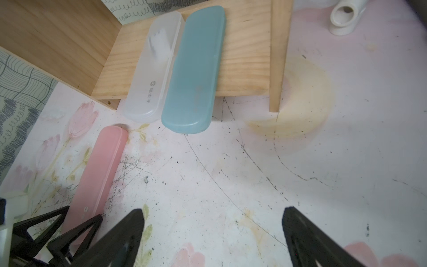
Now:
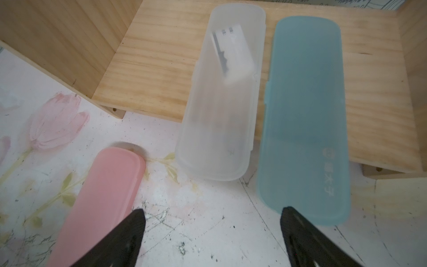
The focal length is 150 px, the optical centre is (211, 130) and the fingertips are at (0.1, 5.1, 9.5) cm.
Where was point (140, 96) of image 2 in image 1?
[114, 87]
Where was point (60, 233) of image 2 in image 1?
[80, 182]
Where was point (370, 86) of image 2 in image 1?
[246, 42]
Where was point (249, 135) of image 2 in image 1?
[161, 91]
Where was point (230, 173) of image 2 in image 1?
[147, 113]
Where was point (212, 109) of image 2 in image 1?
[144, 81]
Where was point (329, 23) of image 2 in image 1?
[217, 7]
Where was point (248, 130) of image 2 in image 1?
[161, 88]
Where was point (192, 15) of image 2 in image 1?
[145, 30]
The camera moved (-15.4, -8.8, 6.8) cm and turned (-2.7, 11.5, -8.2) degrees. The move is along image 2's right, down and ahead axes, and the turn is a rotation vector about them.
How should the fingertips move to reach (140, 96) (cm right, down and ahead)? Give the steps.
Match in image 1: (114, 87)
Lens distortion: small
Without the rotation = (114, 87) rotated by (2.7, -11.5, 8.2) degrees = (71, 53)
Parallax in x = 71 - 140 = -69 px
Pixels from centre = 71 - 211 = -140 px
Depth = (focal length × move right - pixels from centre × move ahead) / parallax = (150 × (-15.4) - (-140) × 6.8) / (-69) = (-2310 - (-952)) / (-69) = -1358 / (-69) = 19.7 cm
Right of the camera ≈ -9.3 cm
Down from the camera ≈ -4.1 cm
Offset = (right, down, depth) - fingertips = (-9.3, -4.1, 19.7) - (0.1, 5.1, 9.5) = (-9.4, -9.2, 10.2) cm
Between the fingers? no
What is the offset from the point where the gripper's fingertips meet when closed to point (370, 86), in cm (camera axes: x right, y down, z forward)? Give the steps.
Match in image 1: (246, 42)
Lens distortion: small
Without the rotation = (246, 42) rotated by (2.7, -11.5, 8.2) degrees = (228, 39)
Parallax in x = 228 - 370 = -142 px
Pixels from centre = 228 - 211 = 17 px
Depth = (focal length × move right - pixels from centre × move ahead) / parallax = (150 × (-15.4) - 17 × 6.8) / (-142) = (-2310 - 115.6) / (-142) = -2425.6 / (-142) = 17.1 cm
Right of the camera ≈ 18.3 cm
Down from the camera ≈ -4.7 cm
Offset = (right, down, depth) - fingertips = (18.3, -4.7, 17.1) - (0.1, 5.1, 9.5) = (18.2, -9.8, 7.6) cm
Between the fingers? no
